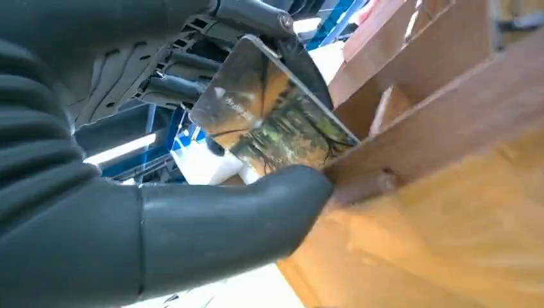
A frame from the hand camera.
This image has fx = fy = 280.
closer to camera: the surface at (x=238, y=179) or the surface at (x=398, y=91)? -> The surface at (x=398, y=91)
farther from camera: the surface at (x=358, y=79) or the surface at (x=338, y=196)? -> The surface at (x=358, y=79)
what depth is the surface at (x=430, y=42) at
Roughly is fine. Write numbers in words. -> Eight centimetres
what depth is the surface at (x=286, y=267) at
Roughly is fine. Write numbers in words. -> Fourteen centimetres
